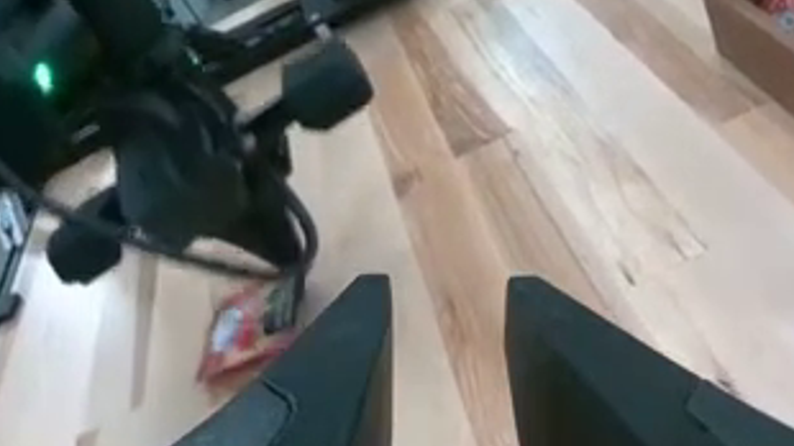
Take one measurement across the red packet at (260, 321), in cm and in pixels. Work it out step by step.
Actual span ≈ 6.2 cm
Edge pixels: (203, 350), (295, 304)
Span in the image = √((295 - 203)² + (350 - 304)²) = 103 px
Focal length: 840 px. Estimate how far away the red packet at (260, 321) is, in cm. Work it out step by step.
Distance from the camera = focal length · actual span / span in the image = 840 · 6.2 / 103 = 50.6 cm
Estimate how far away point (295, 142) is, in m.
0.639
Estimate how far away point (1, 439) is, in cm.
50.6
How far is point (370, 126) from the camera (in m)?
0.606
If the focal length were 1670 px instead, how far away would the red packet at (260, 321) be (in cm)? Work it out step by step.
Distance from the camera = focal length · actual span / span in the image = 1670 · 6.2 / 103 = 100.5 cm
